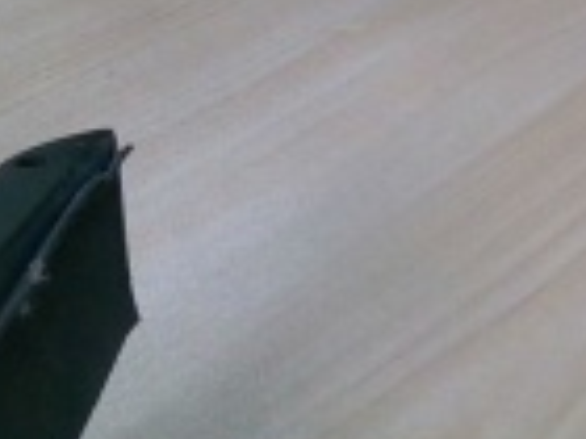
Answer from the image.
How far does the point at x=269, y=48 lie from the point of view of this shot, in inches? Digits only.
7.2
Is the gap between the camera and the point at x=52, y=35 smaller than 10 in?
Yes
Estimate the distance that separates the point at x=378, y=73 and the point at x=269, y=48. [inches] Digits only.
0.9
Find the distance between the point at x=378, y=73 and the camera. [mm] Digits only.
186
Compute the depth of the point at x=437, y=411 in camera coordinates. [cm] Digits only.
15.7
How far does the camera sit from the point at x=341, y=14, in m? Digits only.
0.191
